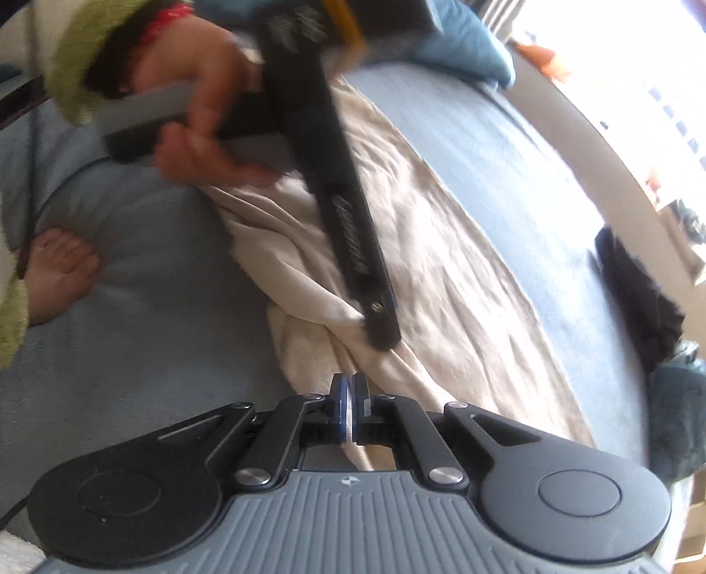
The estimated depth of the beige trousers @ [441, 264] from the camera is 10 in.
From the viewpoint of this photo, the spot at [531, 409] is 9 in away.
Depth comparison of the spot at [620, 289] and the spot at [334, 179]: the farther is the spot at [620, 289].
